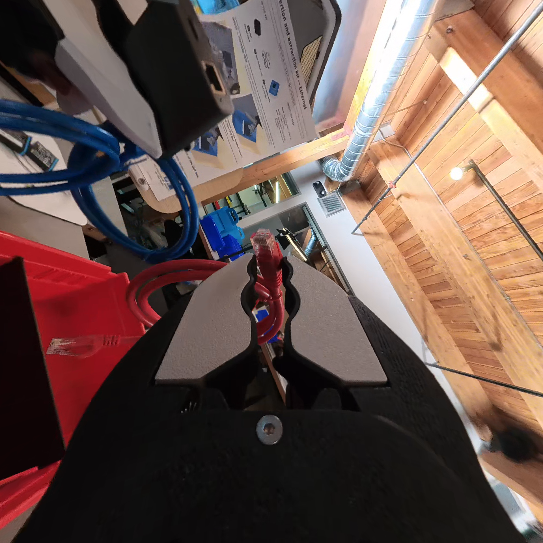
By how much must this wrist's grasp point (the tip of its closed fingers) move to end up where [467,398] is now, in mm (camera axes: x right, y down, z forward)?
(2935, 1907, 3274)

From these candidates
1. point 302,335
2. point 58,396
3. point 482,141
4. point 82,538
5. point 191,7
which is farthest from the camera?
point 482,141

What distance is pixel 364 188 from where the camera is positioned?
4.127 meters

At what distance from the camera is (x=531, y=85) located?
5.346ft

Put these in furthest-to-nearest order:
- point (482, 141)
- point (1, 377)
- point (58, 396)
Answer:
point (482, 141) → point (58, 396) → point (1, 377)

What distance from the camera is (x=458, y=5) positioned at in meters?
1.811

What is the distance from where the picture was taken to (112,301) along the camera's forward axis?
356 mm

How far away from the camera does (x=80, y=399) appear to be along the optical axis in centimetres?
31.3

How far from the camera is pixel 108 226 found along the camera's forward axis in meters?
0.218

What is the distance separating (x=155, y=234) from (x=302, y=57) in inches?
115.29

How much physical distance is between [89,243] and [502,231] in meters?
3.266

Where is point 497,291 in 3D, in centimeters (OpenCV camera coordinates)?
(252.1, 22.2, 253.7)

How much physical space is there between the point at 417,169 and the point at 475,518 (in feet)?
11.863

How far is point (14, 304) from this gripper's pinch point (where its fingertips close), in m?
0.262

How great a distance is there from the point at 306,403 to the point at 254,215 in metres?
4.135

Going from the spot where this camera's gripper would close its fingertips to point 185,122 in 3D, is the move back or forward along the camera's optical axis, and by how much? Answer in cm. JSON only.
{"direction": "back", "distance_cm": 1.9}

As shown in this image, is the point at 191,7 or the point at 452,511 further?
the point at 191,7

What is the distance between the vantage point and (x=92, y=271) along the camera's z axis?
0.319 m

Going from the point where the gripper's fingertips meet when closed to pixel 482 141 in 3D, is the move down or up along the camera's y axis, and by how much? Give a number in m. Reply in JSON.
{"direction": "up", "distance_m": 1.203}

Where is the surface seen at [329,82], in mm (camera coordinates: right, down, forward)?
(643, -2092, 2520)

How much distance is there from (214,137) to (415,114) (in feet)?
10.433

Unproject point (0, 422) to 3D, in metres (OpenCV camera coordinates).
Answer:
(-0.241, 0.134, 0.203)

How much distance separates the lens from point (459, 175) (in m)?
2.250

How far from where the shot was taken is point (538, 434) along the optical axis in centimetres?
285.2

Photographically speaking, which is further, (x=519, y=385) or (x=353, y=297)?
(x=519, y=385)

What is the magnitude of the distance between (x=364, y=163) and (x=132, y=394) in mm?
4485
